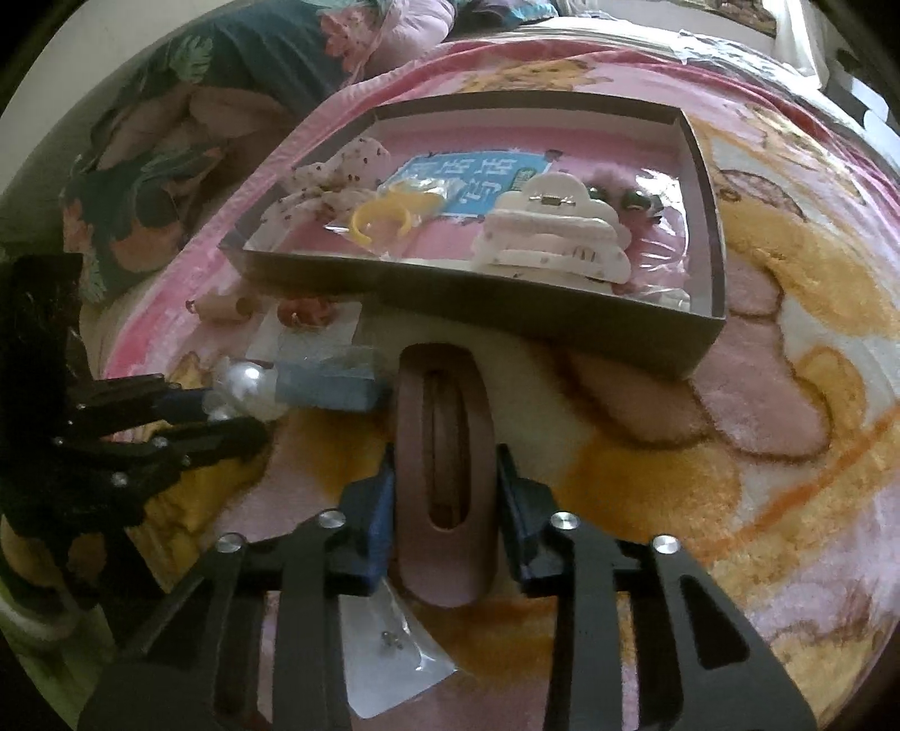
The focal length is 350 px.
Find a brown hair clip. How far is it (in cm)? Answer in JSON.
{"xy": [445, 447], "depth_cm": 11.3}
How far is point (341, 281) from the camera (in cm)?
16.4
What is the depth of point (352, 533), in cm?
7.6
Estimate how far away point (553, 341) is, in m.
0.14
